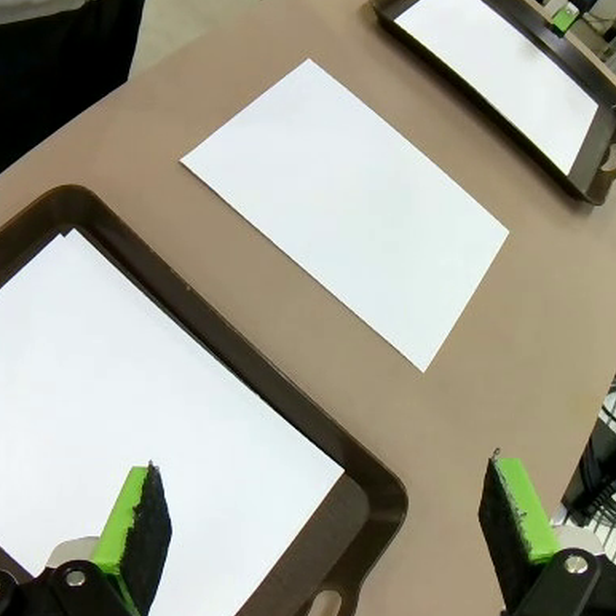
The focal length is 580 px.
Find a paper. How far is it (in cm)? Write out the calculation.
Pixel: (313, 168)
Edge pixels: (245, 109), (466, 301)
Span in pixels = √((466 - 245)² + (301 - 109)²) = 293 px
Real span ≈ 29.3 cm
Distance = focal length · real span / span in pixels = 580 · 29.3 / 293 = 58.0 cm
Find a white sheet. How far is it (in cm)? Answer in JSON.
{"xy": [450, 21], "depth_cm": 71.5}
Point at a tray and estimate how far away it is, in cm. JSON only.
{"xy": [351, 527], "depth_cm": 43.8}
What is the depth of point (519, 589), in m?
0.098
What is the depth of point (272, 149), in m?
0.545
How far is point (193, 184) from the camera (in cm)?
50.3
